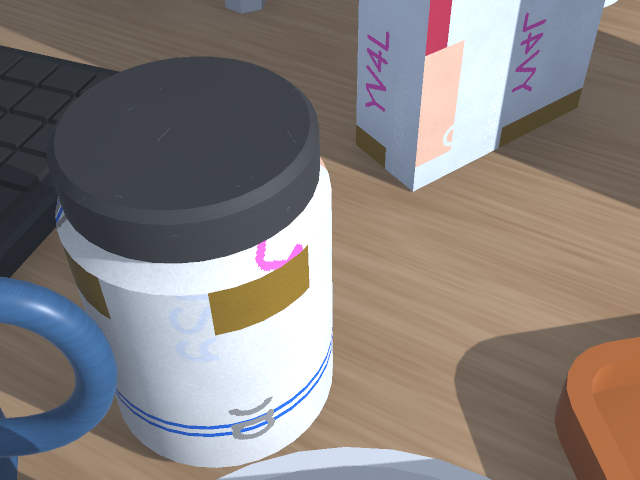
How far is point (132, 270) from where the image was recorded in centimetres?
16.5

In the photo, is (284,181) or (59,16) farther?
(59,16)

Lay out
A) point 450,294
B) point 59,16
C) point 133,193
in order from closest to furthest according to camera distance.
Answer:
point 133,193 → point 450,294 → point 59,16

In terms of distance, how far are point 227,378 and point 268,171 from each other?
0.179ft

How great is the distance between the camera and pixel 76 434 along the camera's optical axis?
0.650ft

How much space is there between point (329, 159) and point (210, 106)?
14.3 cm

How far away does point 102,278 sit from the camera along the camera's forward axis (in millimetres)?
167

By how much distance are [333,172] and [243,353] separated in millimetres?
142

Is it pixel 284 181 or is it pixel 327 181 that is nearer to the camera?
pixel 284 181

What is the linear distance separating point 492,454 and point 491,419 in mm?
12

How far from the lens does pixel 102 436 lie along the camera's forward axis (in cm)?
22.8

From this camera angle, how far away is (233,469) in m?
0.220

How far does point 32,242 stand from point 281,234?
0.142 m

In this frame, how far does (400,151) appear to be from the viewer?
296mm

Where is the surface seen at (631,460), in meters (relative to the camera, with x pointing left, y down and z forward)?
(-0.086, 0.061, 0.217)

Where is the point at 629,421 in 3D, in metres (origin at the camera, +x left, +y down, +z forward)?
(-0.089, 0.052, 0.226)

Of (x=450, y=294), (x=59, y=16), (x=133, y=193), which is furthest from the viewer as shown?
(x=59, y=16)

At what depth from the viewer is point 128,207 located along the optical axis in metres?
0.154

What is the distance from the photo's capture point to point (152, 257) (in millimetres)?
160

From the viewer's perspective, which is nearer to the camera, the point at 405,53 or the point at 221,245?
the point at 221,245

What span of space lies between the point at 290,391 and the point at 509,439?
69 millimetres

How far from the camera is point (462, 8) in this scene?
0.256m

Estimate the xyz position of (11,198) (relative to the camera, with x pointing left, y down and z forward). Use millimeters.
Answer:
(109, -15, 278)
